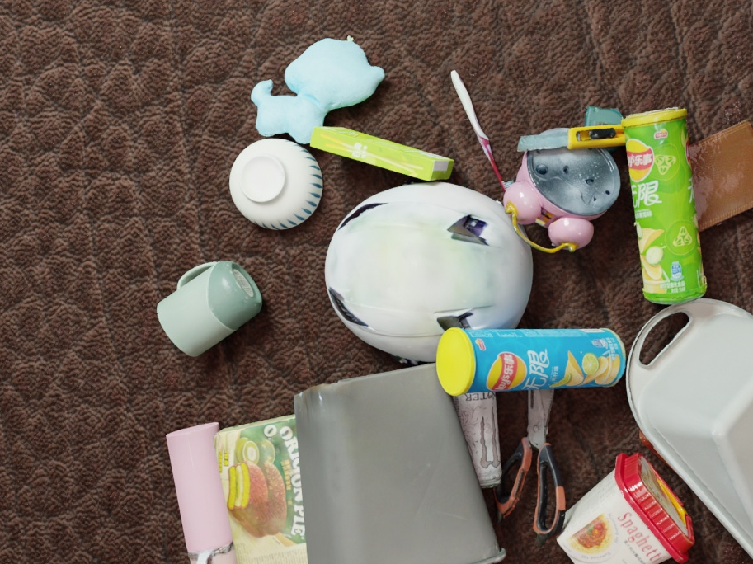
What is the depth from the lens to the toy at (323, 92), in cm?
95.1
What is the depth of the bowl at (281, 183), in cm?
94.8
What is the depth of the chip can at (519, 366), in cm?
84.0
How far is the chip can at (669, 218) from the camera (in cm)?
86.5
